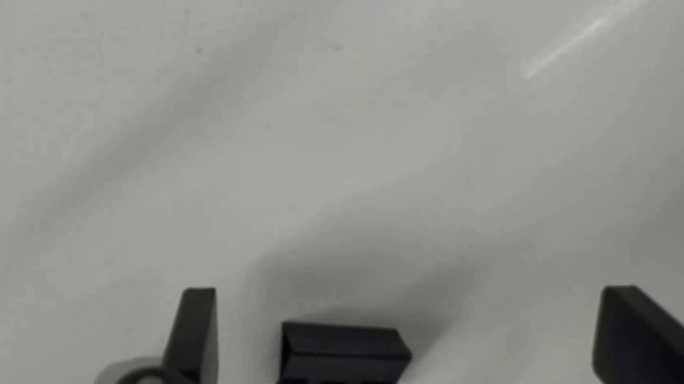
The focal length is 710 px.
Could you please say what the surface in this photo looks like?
It is a plain, pale grey-white surface with a slight sheen.
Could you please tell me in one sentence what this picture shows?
It shows a black, angular object that looks like a binder clip at the bottom edge, between dark gripper fingers, against a pale surface.
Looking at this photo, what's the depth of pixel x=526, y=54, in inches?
7.0 inches
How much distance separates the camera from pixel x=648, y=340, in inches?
5.6 inches
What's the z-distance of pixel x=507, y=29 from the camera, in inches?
6.8 inches
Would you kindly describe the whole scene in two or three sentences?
Most of the view is a pale grey-white surface with soft shadows and a bright streak of reflected light at the upper right. At the bottom, a black, angular object resembling a binder clip is partly in view, with a dark gripper finger on either side. Part of a black, rounded shape is also visible near the lower left.
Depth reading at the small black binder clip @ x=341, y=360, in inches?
7.3 inches
